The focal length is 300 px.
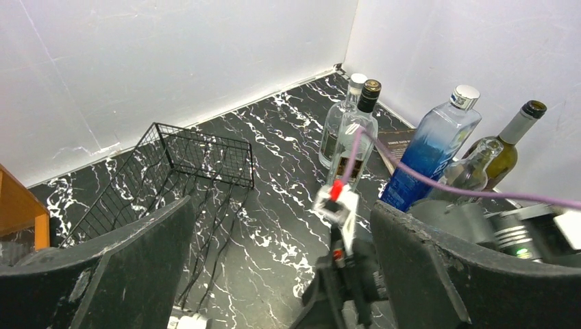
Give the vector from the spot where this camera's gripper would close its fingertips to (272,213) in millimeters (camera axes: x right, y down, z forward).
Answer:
(-25, 80, 482)

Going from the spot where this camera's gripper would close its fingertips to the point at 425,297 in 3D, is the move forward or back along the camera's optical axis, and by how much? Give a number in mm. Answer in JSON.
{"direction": "back", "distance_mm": 59}

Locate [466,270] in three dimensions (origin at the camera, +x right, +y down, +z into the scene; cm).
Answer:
(4.3, 2.5, 7.0)

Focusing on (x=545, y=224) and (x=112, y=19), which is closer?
(x=545, y=224)

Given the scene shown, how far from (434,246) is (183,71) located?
0.727m

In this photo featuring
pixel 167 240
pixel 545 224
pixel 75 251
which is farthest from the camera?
pixel 545 224

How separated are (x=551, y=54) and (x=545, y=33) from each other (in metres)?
0.040

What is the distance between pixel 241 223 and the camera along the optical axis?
0.612 metres

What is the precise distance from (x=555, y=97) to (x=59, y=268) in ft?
2.577

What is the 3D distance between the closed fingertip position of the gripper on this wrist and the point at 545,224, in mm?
276

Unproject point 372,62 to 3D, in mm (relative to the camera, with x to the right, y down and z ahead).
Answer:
(272, -327, 921)

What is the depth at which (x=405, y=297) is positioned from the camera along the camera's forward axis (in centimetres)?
10.6

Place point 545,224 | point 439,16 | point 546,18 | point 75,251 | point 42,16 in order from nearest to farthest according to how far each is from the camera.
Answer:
1. point 75,251
2. point 545,224
3. point 42,16
4. point 546,18
5. point 439,16

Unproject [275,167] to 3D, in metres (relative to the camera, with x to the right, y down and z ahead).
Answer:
(-0.024, 0.000, 0.711)

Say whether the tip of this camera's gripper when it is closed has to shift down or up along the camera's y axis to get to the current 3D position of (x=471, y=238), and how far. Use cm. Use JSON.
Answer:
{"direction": "down", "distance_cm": 3.9}

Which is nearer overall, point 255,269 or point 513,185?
point 255,269

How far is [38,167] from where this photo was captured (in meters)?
0.643

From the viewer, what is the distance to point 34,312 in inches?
2.24

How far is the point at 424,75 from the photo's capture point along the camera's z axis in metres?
0.785

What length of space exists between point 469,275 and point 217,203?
1.972ft

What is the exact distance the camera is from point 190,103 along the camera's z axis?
0.770 meters

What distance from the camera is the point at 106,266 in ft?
0.252

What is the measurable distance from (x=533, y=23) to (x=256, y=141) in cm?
61.9

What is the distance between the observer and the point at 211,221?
1.997 feet

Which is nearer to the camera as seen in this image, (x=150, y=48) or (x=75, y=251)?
(x=75, y=251)

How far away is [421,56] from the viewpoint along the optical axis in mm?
774

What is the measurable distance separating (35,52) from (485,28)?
2.891 ft
